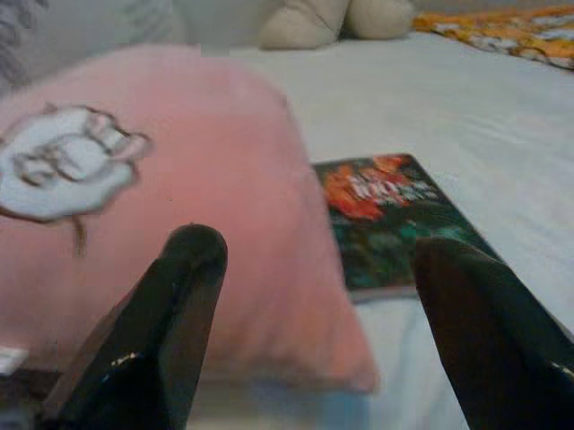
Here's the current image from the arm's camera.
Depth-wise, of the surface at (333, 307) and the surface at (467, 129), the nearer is the surface at (333, 307).
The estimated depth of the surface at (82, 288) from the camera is 0.152 m.
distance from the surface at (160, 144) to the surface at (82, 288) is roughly 0.083 m
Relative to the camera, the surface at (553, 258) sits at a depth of 0.315 m.
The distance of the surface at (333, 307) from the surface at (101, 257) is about 0.114 m.
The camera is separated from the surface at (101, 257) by 0.155 m.
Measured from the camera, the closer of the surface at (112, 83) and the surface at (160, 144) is the surface at (160, 144).
